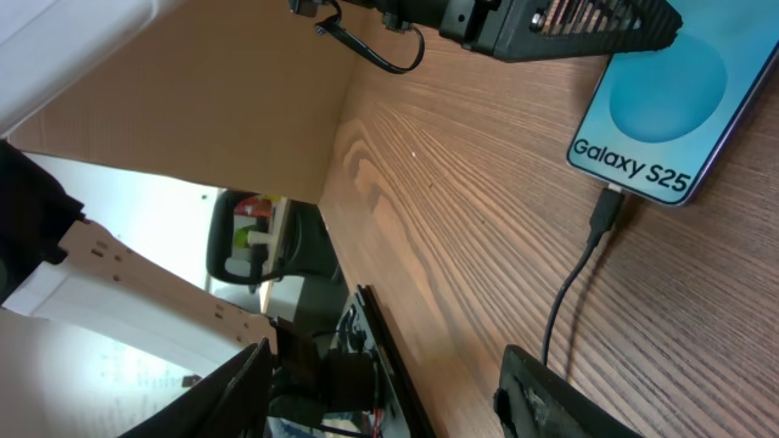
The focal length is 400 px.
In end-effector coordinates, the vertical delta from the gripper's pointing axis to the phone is 0.05 meters up.
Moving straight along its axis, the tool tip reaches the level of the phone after 0.13 meters.
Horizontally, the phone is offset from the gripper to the right.
